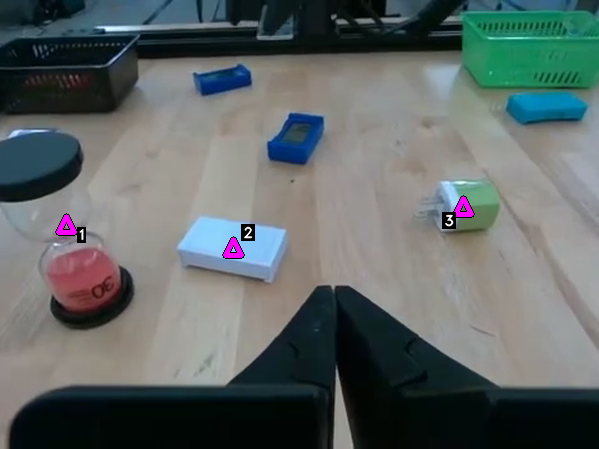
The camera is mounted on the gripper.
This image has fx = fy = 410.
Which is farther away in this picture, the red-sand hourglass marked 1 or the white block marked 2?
The white block
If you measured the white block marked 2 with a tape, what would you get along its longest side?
0.063m
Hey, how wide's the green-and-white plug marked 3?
0.034m
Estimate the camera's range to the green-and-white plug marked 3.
0.256m
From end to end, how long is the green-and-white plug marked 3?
0.051m
